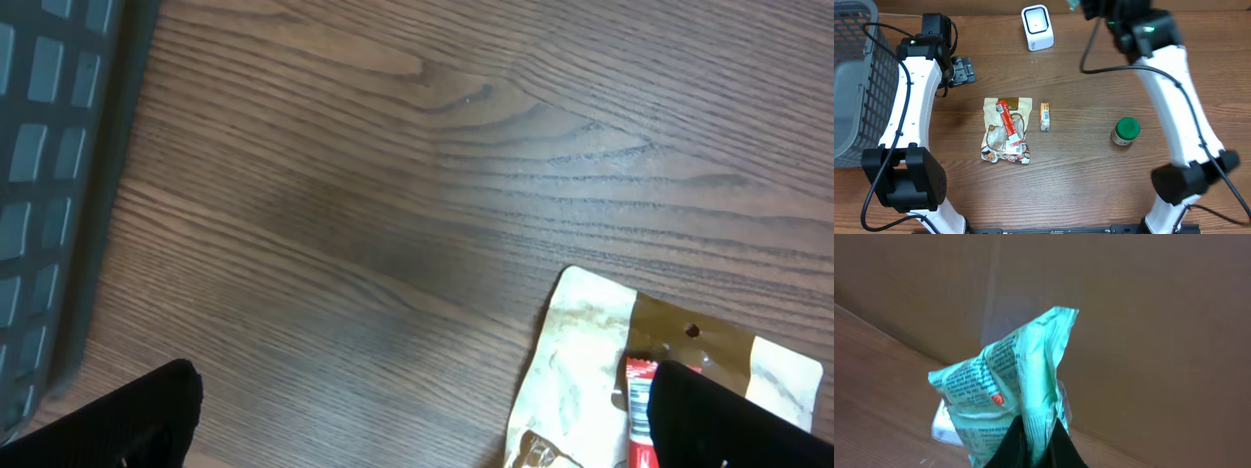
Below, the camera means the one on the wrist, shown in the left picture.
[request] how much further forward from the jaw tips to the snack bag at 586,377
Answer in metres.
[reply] To be level with the snack bag at 586,377, the gripper must still advance 0.113 metres.
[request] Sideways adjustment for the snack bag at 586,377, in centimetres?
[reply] The TCP must translate sideways to align with the snack bag at 586,377, by 9.8 centimetres right.
